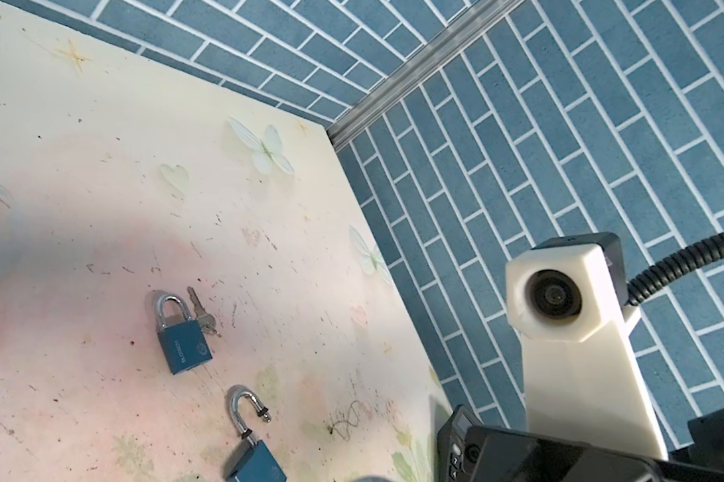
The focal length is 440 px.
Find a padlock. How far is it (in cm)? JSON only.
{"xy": [184, 342], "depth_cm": 36.4}
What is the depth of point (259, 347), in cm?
44.6
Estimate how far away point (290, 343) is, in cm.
48.3
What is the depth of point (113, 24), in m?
0.47
